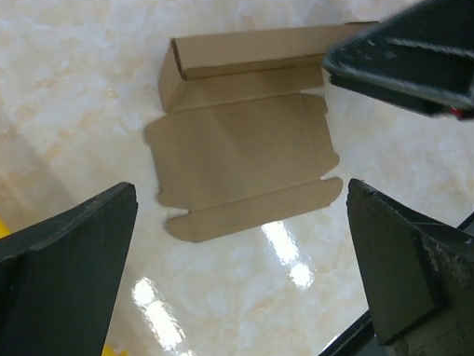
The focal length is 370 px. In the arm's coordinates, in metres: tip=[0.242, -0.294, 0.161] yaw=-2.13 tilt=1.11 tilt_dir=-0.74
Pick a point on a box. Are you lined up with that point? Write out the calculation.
Box: at (244, 154)
Spot straight below the gripper: (180, 204)
Error right in the image ≈ 0.053 m
Error up in the image ≈ 0.042 m
Image right, in the arm's axes = (cos(yaw), sin(yaw)) = (cos(-2.13), sin(-2.13)) = (-0.531, -0.848)
Image up, in the arm's axes = (-sin(yaw), cos(yaw)) = (0.848, -0.531)
Move = error right × image right + error up × image up = 0.053 × (-0.531, -0.848) + 0.042 × (0.848, -0.531) = (0.007, -0.067) m
Target = tip + move = (0.242, -0.294) + (0.007, -0.067) = (0.249, -0.361) m
Length of the move = √(0.007² + (-0.067)²) = 0.067 m
Lined up (within 0.02 m)? 0.067 ≥ 0.02, so no
